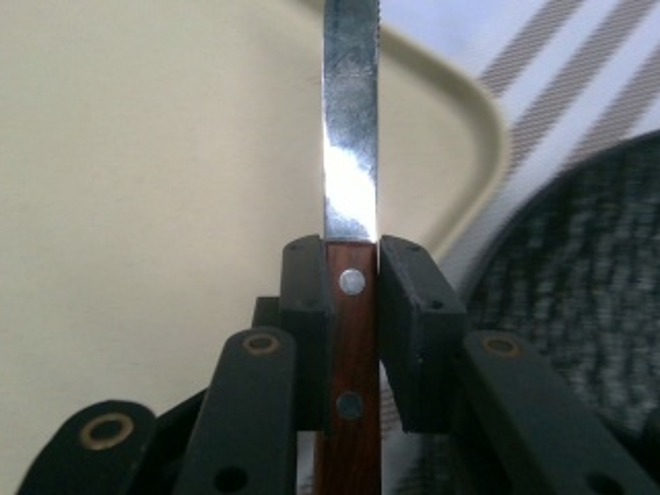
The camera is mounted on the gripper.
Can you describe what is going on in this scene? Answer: A black gripper is holding a knife by its wooden handle, with the metal blade pointing away from the camera. A pale beige tray lies beneath it on a striped surface, and a dark object with a curved edge is on the right.
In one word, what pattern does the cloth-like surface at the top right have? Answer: Stripes
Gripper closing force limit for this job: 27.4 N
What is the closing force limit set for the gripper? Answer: The gripper's closing force limit is 27.4 N.
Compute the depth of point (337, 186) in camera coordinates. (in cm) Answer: 9.8cm
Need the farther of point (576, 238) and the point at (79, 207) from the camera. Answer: The point at (79, 207)
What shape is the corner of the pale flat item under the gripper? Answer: The corner is rounded.
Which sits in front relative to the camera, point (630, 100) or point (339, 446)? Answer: Point (339, 446)
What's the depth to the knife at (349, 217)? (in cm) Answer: 9.8cm
